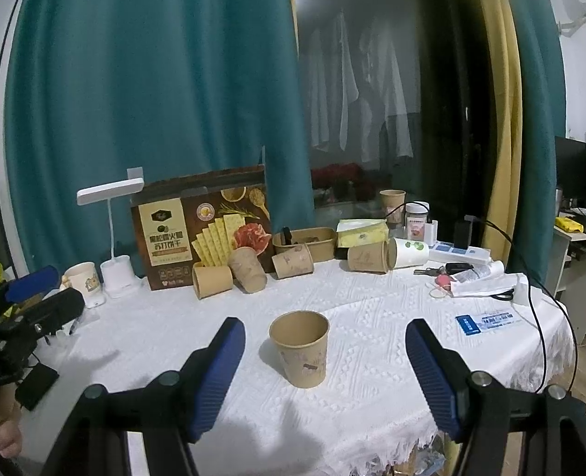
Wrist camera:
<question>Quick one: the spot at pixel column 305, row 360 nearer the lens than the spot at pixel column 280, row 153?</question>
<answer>yes</answer>
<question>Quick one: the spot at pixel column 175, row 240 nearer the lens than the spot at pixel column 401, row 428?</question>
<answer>no</answer>
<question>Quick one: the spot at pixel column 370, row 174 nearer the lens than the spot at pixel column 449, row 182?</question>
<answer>no</answer>
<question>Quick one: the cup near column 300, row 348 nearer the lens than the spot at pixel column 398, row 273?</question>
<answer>yes</answer>
